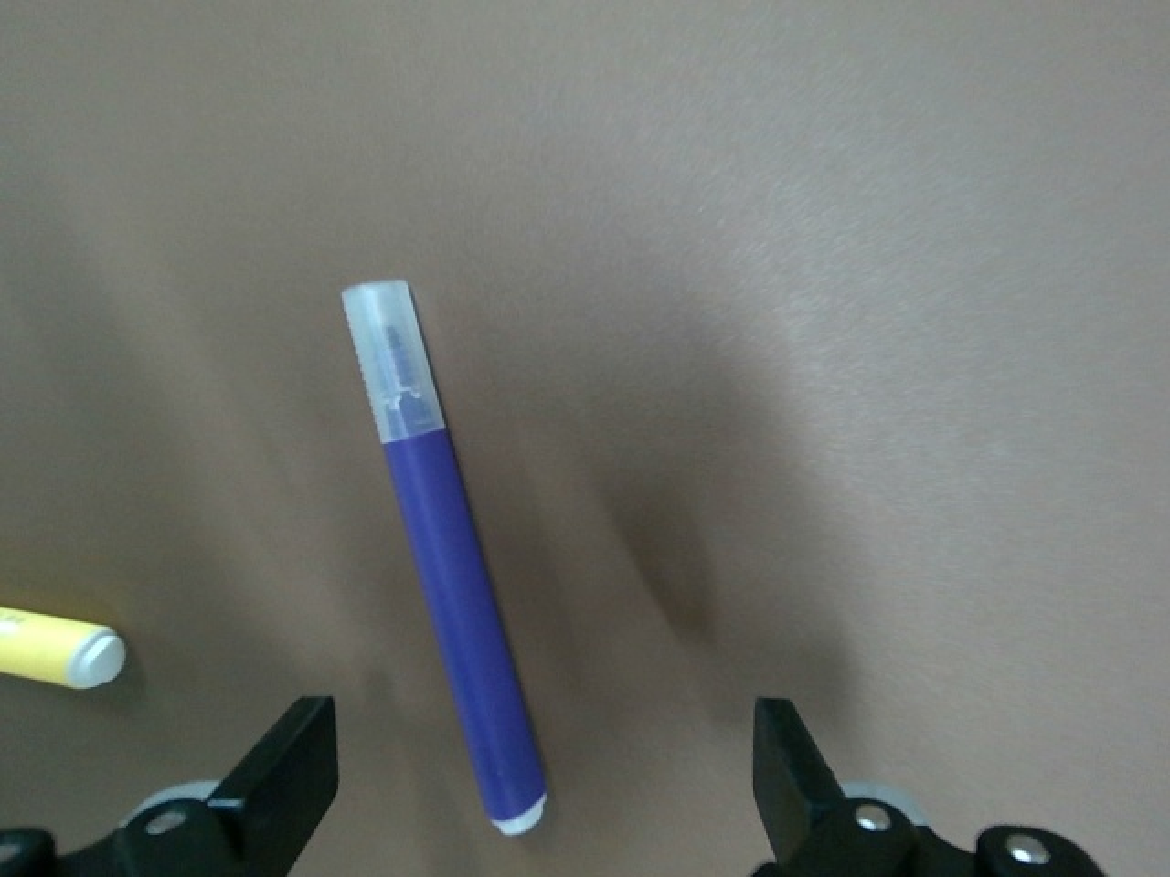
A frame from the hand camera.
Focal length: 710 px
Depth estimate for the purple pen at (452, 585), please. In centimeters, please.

The purple pen at (452, 585) lies at roughly 17 centimeters from the camera.

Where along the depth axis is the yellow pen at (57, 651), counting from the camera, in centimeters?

Seen from the camera, the yellow pen at (57, 651) lies at a depth of 18 centimeters.

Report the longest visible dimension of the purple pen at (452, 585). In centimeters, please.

The longest side of the purple pen at (452, 585) is approximately 13 centimeters.

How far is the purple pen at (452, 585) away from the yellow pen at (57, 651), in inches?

Straight-line distance, the purple pen at (452, 585) to the yellow pen at (57, 651): 4 inches.

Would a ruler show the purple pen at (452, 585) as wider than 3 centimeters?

nope

